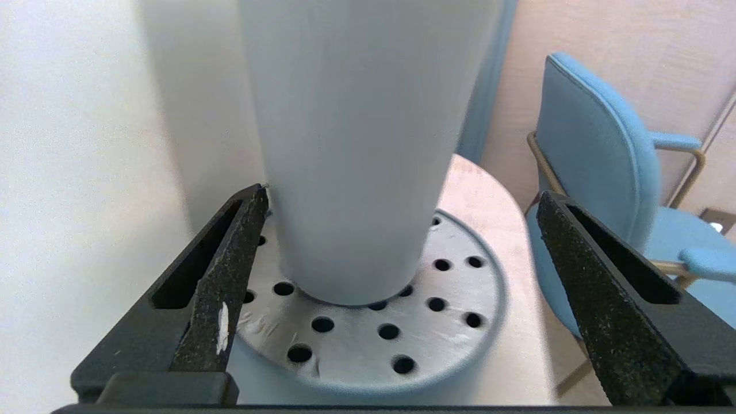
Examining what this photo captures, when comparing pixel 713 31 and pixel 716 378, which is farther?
pixel 713 31

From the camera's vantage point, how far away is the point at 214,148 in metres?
0.147

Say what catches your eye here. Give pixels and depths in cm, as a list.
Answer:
- tray [402, 339]: 14.6 cm

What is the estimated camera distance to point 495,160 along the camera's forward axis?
1.087m

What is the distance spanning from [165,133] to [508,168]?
1.080 metres

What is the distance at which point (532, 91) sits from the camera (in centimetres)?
96.1

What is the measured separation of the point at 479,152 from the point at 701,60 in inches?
20.89

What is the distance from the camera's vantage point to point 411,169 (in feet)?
0.386

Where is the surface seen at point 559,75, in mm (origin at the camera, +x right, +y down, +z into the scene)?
(329, -234, 648)

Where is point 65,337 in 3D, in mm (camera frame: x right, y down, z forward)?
(-112, 47, 135)

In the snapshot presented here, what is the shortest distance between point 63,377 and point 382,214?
0.461 ft

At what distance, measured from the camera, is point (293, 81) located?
0.325 ft

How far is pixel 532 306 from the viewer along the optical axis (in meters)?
0.229

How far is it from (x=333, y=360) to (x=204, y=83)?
0.112 m

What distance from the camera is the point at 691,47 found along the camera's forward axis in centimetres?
83.8

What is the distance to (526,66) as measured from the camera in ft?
3.065

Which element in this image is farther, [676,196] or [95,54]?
[676,196]

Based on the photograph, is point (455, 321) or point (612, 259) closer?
point (612, 259)
